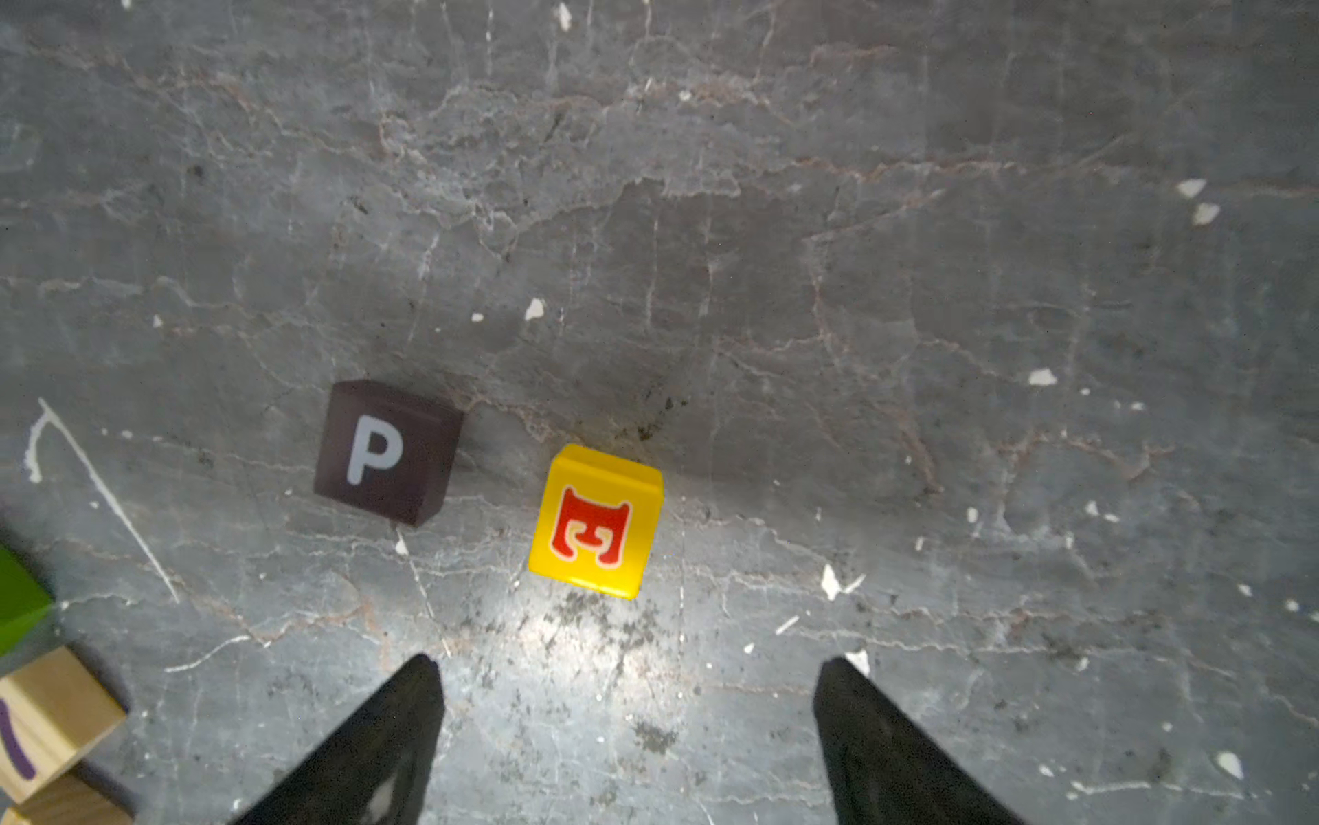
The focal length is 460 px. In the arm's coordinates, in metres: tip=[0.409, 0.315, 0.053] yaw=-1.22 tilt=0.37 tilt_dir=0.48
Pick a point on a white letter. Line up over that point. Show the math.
White letter: pixel (368, 425)
Going straight down, the gripper lands at: (644, 581)
Error right in the image ≈ -0.071 m
Error up in the image ≈ 0.044 m
Image right, in the arm's axes = (cos(yaw), sin(yaw)) = (cos(-1.22), sin(-1.22)) = (0.344, -0.939)
Image up, in the arm's axes = (-sin(yaw), cos(yaw)) = (0.939, 0.344)
Move = error right × image right + error up × image up = -0.071 × (0.344, -0.939) + 0.044 × (0.939, 0.344) = (0.017, 0.082) m
Target = tip + move = (0.409, 0.315) + (0.017, 0.082) = (0.426, 0.397) m
Distance to move = √(0.017² + 0.082²) = 0.084 m
Already lined up (within 0.02 m)? 0.084 ≥ 0.02, so no
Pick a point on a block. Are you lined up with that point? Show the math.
Block: pixel (602, 502)
Going straight down, the gripper lands at: (644, 581)
Error right in the image ≈ -0.010 m
Error up in the image ≈ 0.027 m
Image right, in the arm's axes = (cos(yaw), sin(yaw)) = (cos(-1.22), sin(-1.22)) = (0.344, -0.939)
Image up, in the arm's axes = (-sin(yaw), cos(yaw)) = (0.939, 0.344)
Move = error right × image right + error up × image up = -0.010 × (0.344, -0.939) + 0.027 × (0.939, 0.344) = (0.022, 0.019) m
Target = tip + move = (0.409, 0.315) + (0.022, 0.019) = (0.431, 0.334) m
Distance to move = √(0.022² + 0.019²) = 0.029 m
Lined up (within 0.02 m)? 0.029 ≥ 0.02, so no
